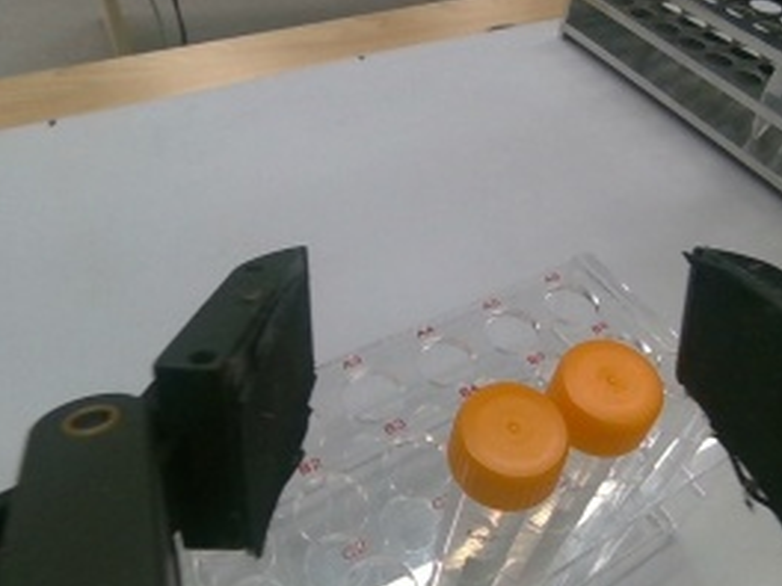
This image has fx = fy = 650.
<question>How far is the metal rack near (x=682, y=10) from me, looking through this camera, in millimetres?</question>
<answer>419 millimetres</answer>
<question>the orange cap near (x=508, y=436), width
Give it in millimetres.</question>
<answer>19 millimetres</answer>
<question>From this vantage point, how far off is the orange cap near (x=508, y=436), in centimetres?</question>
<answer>11.2 centimetres</answer>
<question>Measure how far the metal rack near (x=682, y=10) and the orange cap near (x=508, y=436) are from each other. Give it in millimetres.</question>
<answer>399 millimetres</answer>
